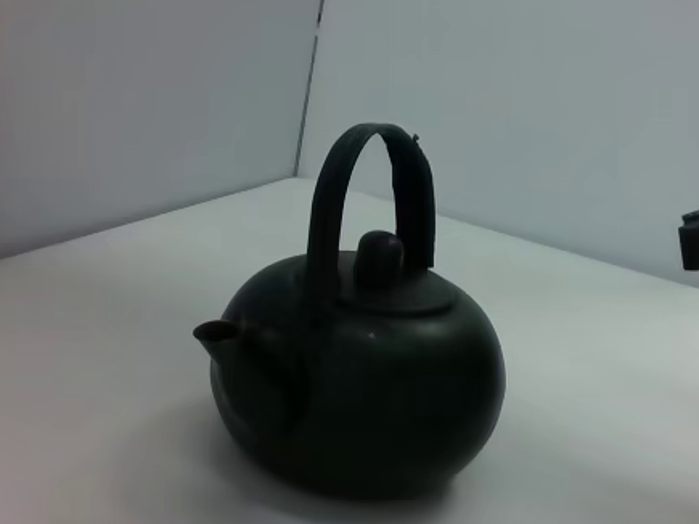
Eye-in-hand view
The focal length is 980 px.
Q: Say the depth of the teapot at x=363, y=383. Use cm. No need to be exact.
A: It's roughly 39 centimetres from the lens.
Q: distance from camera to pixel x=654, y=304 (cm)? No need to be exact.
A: Estimated at 76 centimetres.
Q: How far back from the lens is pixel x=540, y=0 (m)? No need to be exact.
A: Around 0.83 metres.
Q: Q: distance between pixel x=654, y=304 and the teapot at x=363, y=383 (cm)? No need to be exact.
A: Close to 44 centimetres.
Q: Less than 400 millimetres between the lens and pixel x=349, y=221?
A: No.
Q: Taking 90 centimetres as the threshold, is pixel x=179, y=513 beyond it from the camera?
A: No.
